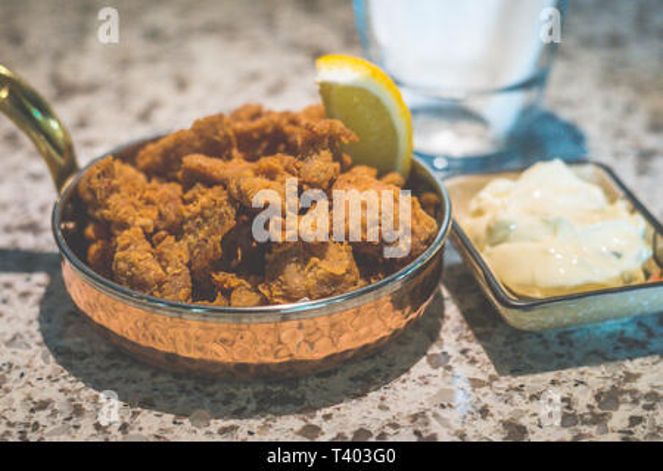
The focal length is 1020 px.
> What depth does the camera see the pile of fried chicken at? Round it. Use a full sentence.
The pile of fried chicken appears at a camera distance of 13 in.
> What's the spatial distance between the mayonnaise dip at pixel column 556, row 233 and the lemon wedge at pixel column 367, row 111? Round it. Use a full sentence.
The estimated distance from the lemon wedge at pixel column 367, row 111 to the mayonnaise dip at pixel column 556, row 233 is 3 in.
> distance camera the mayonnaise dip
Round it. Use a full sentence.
The camera sees the mayonnaise dip at a depth of 15 in.
